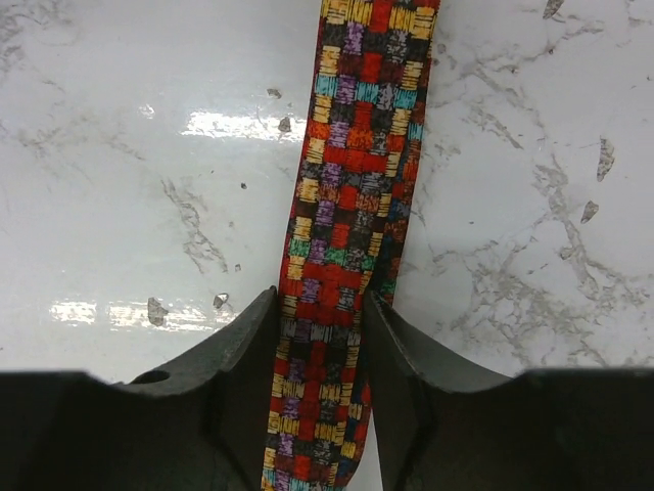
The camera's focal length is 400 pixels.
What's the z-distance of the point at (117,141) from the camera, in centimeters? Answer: It's 14.6 centimeters away.
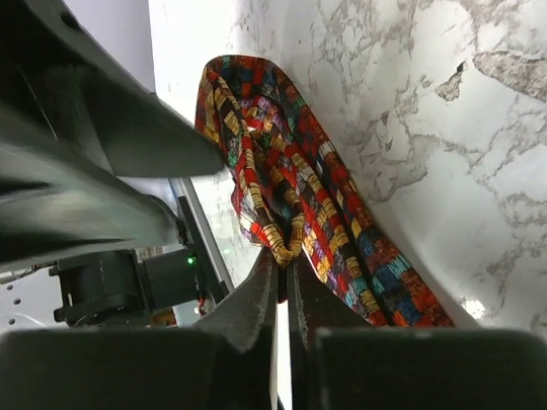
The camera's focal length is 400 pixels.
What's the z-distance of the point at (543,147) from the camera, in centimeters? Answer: It's 8.3 centimeters away.
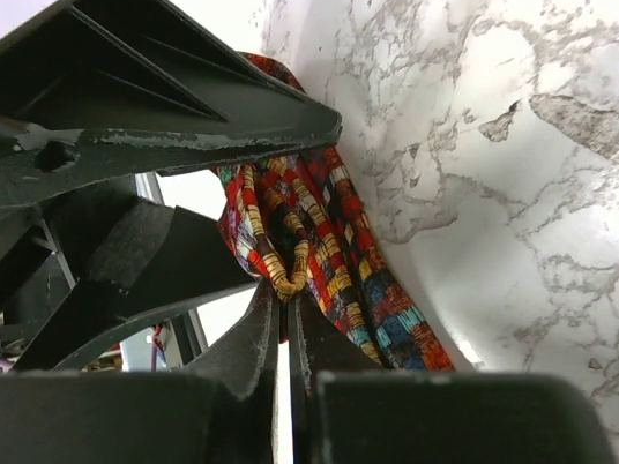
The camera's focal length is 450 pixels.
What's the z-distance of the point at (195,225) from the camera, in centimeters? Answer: It's 20.0 centimeters away.
